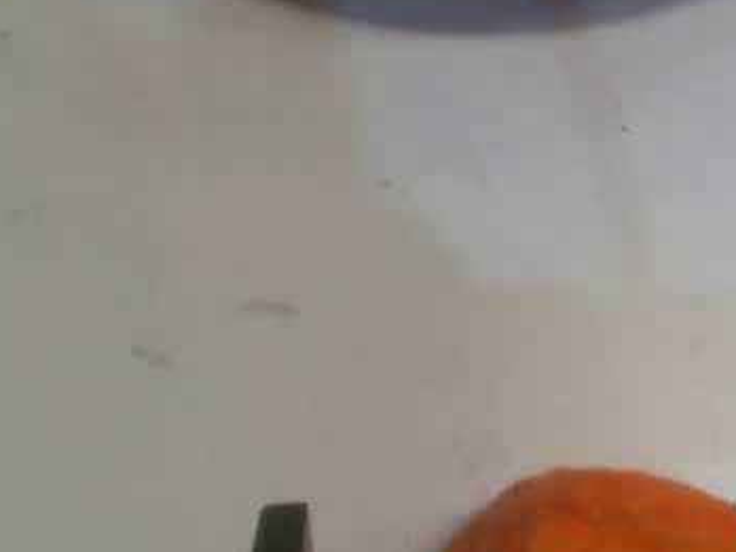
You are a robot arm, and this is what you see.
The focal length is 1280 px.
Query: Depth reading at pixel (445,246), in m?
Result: 0.261 m.
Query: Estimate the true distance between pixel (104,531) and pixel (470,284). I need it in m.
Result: 0.086 m.
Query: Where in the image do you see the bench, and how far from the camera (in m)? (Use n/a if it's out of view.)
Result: (98,227), 0.258 m
